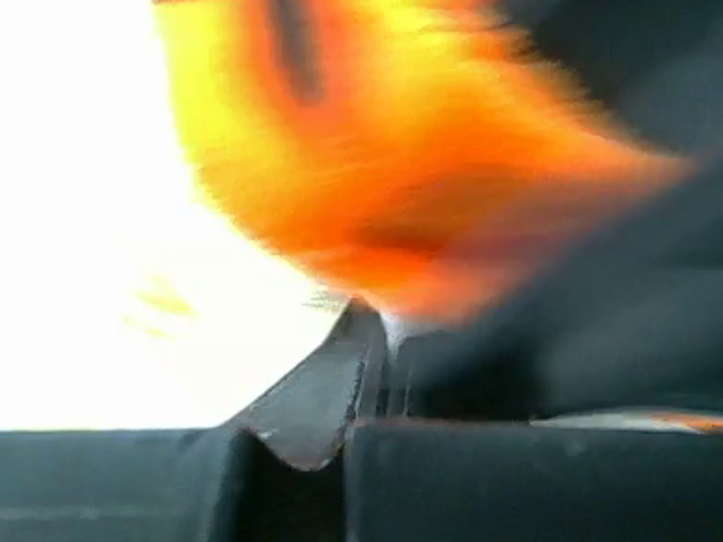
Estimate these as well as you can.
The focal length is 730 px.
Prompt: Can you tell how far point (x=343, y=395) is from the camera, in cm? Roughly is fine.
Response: 9

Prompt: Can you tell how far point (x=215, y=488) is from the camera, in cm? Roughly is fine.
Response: 4

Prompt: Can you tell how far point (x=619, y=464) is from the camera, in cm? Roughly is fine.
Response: 3

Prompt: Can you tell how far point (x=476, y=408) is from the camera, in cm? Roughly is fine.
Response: 8

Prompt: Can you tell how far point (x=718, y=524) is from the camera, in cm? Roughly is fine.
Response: 3

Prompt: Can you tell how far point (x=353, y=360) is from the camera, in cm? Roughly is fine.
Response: 10

